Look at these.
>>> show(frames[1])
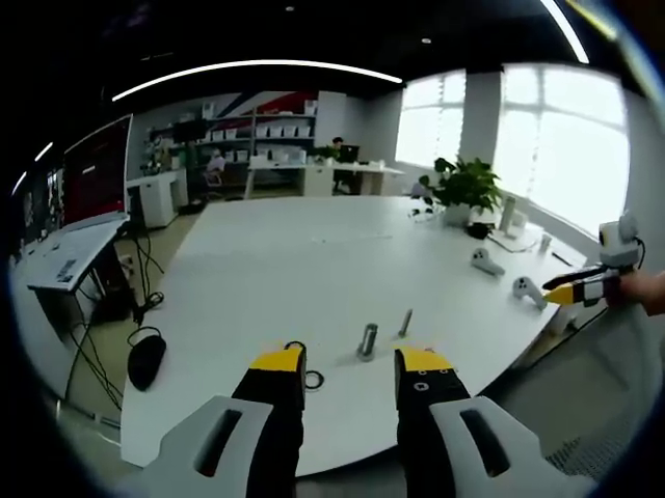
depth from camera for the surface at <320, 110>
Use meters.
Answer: Roughly 4.89 meters from the viewpoint.
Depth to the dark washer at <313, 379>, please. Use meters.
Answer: 0.28 meters from the camera.
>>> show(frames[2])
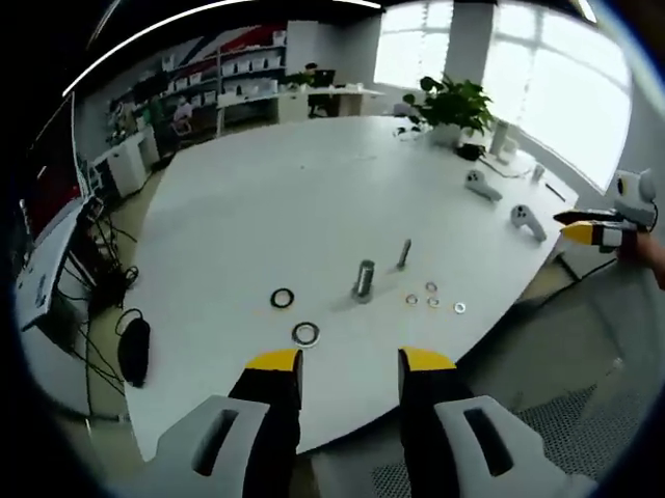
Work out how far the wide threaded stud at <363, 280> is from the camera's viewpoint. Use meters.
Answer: Around 0.28 meters.
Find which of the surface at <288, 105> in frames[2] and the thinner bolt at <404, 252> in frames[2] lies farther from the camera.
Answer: The surface at <288, 105> in frames[2] lies farther out.
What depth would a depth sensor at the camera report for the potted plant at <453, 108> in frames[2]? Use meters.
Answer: I'd estimate 0.72 meters.
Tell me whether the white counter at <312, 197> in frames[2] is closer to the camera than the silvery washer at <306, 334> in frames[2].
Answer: no
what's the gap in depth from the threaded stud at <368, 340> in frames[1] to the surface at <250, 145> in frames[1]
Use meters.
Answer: About 4.28 meters further away.
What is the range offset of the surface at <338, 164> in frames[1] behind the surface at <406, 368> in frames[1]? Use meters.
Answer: The surface at <338, 164> in frames[1] is farther by 3.48 meters.
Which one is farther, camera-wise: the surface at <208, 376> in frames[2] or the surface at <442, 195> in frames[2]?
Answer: Probably the surface at <442, 195> in frames[2].
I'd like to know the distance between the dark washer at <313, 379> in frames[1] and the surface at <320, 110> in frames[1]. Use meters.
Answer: 6.12 meters
